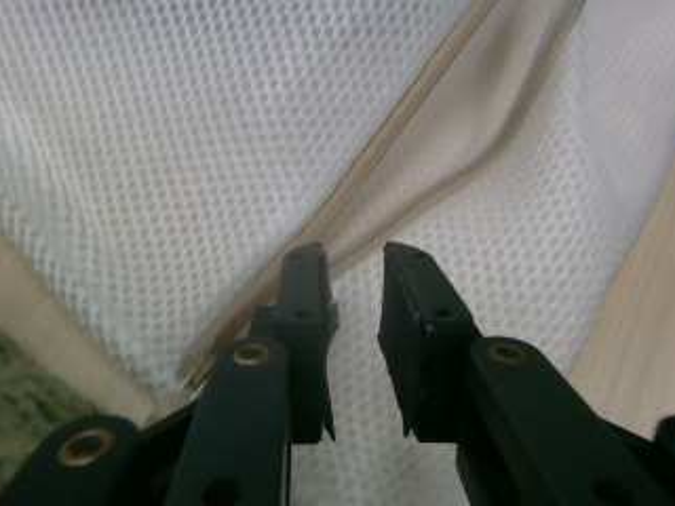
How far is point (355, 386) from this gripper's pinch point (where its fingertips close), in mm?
30

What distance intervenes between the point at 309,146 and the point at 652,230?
135 mm

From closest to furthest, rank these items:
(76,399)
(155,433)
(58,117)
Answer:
(155,433) → (76,399) → (58,117)

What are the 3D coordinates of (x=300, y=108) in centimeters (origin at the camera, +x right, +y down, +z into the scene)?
(-1.2, -4.6, 14.6)

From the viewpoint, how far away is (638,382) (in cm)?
15.2

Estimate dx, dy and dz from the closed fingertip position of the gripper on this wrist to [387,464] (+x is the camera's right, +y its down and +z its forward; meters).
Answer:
(0.011, 0.050, 0.012)

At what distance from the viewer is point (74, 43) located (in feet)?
0.494

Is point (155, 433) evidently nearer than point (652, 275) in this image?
Yes

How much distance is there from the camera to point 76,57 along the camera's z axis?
150mm

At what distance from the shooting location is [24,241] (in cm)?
13.5

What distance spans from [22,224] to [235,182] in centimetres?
6.7

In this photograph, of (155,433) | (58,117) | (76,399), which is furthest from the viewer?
(58,117)

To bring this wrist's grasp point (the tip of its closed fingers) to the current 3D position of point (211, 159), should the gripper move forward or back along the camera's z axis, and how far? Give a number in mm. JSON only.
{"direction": "forward", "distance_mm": 32}

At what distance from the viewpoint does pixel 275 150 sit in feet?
0.480

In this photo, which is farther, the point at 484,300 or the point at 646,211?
the point at 646,211

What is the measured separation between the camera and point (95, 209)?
0.139 metres

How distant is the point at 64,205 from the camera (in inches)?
5.38

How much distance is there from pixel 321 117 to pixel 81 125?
0.261 feet

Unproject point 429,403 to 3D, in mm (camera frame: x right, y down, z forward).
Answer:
(14, 23, 71)

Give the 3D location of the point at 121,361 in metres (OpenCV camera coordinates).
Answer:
(-0.060, 0.030, 0.122)

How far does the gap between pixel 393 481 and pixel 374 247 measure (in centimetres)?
6.6

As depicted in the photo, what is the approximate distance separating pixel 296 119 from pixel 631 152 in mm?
132

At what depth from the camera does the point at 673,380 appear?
0.506 ft

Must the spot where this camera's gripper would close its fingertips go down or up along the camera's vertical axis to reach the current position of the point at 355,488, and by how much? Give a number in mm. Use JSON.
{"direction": "down", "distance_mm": 56}

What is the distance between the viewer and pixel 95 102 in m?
0.147

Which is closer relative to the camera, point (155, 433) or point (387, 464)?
point (155, 433)

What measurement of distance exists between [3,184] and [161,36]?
7.0cm
